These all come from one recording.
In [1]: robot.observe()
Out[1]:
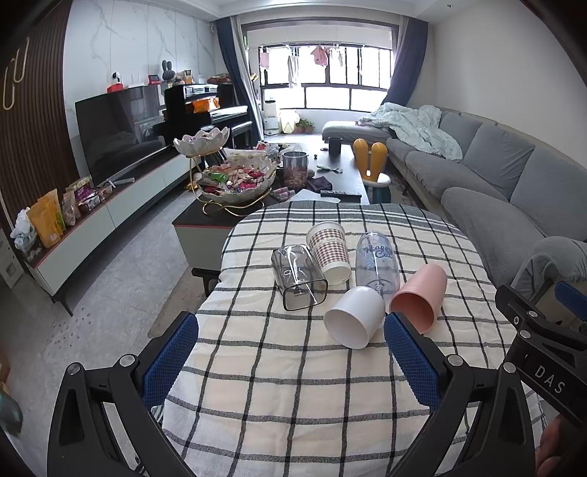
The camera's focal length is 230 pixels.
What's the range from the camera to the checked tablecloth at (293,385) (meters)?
0.24 m

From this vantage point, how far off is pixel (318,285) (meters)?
0.37 m

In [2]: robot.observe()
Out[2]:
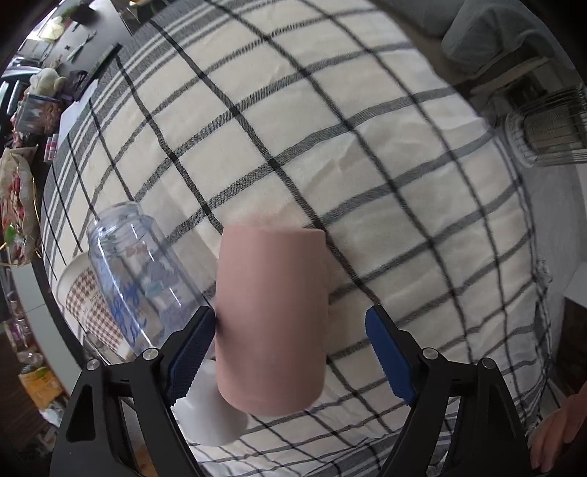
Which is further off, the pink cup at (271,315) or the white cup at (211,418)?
the white cup

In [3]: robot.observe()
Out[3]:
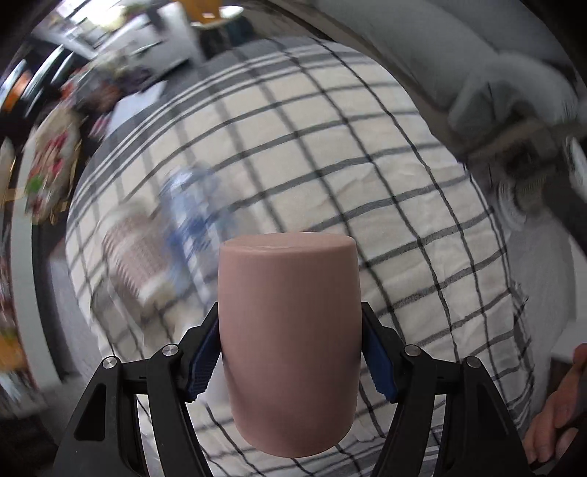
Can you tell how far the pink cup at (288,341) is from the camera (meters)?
0.07 m

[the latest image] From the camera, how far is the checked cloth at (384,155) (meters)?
0.22 m

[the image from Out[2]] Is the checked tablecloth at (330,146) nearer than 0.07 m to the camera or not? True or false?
false

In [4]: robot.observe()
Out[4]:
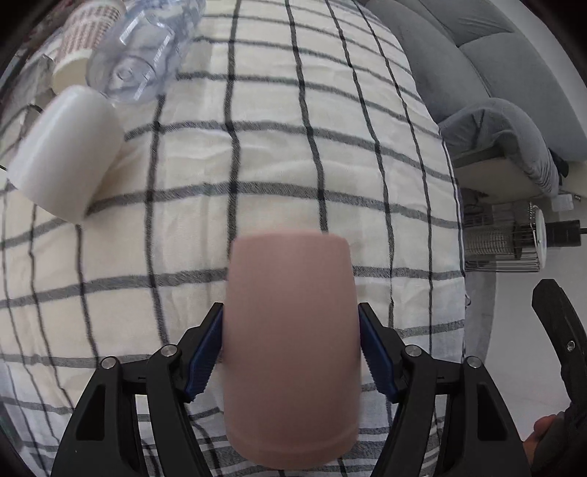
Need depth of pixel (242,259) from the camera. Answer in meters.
0.10 m

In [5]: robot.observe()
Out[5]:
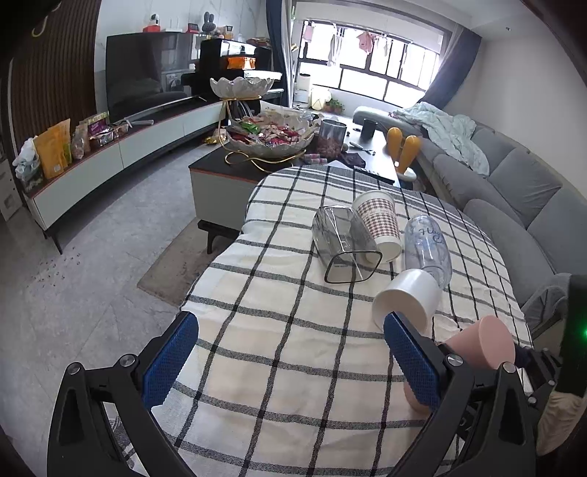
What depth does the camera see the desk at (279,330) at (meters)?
0.22 m

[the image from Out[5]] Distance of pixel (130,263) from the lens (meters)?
0.84 m

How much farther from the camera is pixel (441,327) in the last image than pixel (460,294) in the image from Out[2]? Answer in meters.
0.09 m

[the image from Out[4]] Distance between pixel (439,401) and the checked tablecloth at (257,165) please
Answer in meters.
0.32 m

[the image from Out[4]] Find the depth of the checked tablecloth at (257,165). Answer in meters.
0.14 m

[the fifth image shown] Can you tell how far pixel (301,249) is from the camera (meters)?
0.31 m

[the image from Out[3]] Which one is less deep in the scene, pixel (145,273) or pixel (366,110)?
pixel (145,273)

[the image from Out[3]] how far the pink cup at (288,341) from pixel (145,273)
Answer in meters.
0.17 m

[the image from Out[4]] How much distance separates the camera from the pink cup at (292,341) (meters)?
0.08 m

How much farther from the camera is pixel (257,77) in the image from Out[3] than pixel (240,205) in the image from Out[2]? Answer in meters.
0.09 m

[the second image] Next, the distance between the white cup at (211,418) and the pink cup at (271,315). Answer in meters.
0.12 m

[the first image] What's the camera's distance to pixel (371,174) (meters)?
1.38 m

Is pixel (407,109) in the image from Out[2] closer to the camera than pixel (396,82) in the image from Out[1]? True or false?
true

